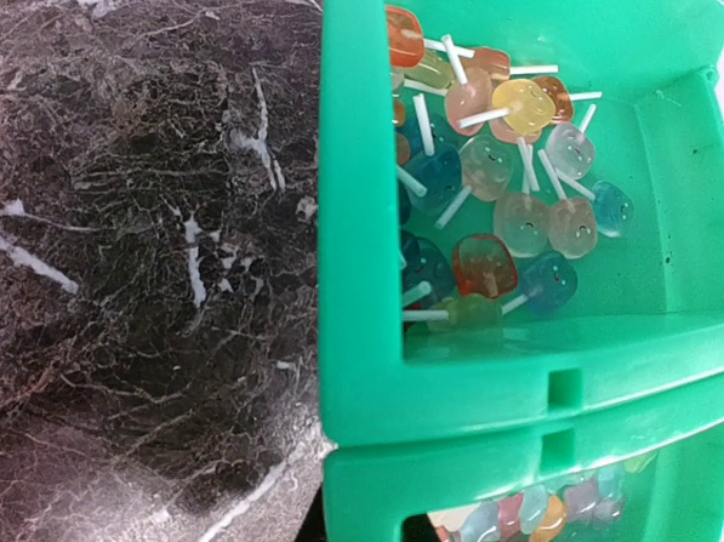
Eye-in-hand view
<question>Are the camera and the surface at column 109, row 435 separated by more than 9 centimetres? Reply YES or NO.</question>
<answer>YES</answer>
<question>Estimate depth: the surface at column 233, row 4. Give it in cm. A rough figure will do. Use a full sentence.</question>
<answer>The camera sees the surface at column 233, row 4 at a depth of 20 centimetres.</answer>
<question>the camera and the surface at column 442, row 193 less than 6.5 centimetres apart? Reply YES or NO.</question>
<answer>NO</answer>
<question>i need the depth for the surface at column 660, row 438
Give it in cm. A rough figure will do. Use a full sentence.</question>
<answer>The surface at column 660, row 438 appears at a camera distance of 6 centimetres.</answer>
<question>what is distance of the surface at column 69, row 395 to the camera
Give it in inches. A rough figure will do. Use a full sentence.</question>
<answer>In this image, the depth of the surface at column 69, row 395 is roughly 5 inches.</answer>
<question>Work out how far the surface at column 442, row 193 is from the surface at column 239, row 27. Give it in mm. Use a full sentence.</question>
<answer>The distance of the surface at column 442, row 193 from the surface at column 239, row 27 is about 160 millimetres.</answer>
